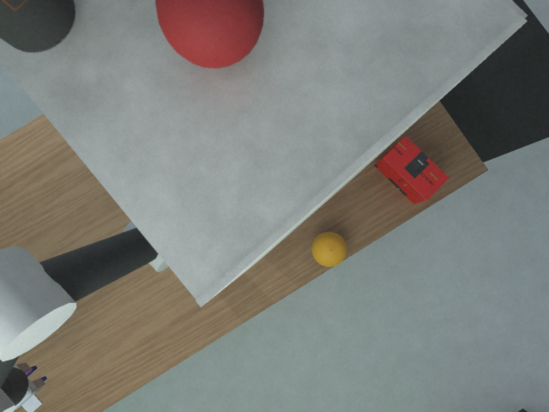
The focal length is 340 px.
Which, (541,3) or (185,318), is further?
(541,3)

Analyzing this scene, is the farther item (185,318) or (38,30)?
(185,318)

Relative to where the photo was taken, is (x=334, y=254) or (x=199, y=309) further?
(x=199, y=309)

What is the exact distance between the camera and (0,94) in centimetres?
181.4

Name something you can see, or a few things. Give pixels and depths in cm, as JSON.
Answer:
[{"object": "box", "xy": [411, 171], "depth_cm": 69.9}]

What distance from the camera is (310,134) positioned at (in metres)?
0.217

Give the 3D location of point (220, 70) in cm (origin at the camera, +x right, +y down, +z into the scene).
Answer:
(-3.5, -8.9, 22.3)

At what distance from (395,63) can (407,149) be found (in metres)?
0.523

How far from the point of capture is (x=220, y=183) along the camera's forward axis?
216 millimetres

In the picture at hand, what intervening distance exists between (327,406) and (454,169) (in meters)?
1.337

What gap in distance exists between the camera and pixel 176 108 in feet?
0.728

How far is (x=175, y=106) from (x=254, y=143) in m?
0.058

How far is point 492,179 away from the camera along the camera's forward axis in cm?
168.2

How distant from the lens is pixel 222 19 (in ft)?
0.572

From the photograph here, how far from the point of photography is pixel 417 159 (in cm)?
70.1

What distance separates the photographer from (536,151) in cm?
168.8

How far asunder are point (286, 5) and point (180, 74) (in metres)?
0.084

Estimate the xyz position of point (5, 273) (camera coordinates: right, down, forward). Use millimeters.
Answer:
(-269, 67, 339)
